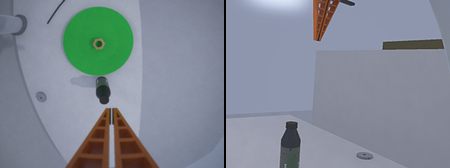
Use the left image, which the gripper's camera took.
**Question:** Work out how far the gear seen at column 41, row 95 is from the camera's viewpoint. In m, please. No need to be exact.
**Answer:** About 0.46 metres

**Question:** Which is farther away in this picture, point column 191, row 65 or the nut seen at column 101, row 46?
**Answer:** Point column 191, row 65

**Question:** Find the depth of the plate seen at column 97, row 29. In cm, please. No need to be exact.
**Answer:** About 39 centimetres

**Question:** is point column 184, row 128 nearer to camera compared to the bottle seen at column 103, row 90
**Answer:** No

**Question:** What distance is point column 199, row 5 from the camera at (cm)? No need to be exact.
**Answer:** About 100 centimetres

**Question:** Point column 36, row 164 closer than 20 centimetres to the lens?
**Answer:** No

